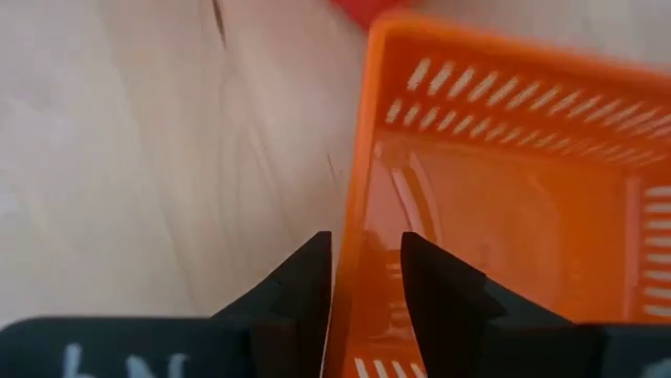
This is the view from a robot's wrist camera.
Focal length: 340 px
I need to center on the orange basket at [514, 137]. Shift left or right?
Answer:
right
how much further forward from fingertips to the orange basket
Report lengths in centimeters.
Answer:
4 centimeters
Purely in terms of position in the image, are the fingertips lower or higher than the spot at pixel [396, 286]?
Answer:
higher
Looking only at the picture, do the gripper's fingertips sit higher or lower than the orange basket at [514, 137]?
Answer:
lower
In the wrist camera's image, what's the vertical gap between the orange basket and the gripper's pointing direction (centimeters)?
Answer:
up by 3 centimeters
